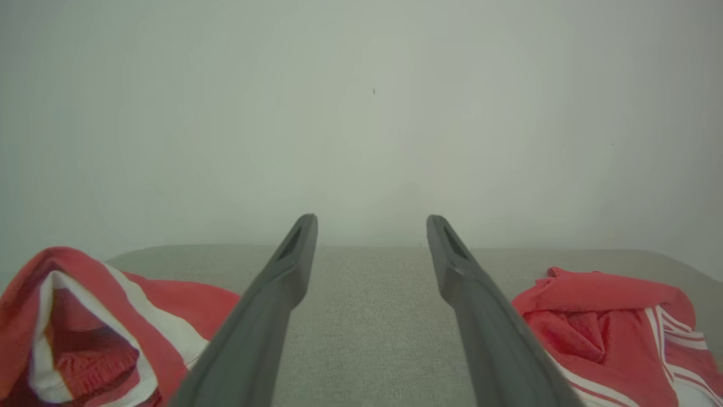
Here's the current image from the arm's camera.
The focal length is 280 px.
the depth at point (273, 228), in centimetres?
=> 60.1 centimetres from the camera.
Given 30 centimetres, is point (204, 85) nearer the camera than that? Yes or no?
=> No.
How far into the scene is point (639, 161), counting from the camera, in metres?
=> Roughly 0.641 metres.
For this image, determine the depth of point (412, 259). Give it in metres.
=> Approximately 0.435 metres.
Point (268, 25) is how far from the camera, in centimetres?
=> Around 46.2 centimetres.
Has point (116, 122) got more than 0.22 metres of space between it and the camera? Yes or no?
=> Yes.
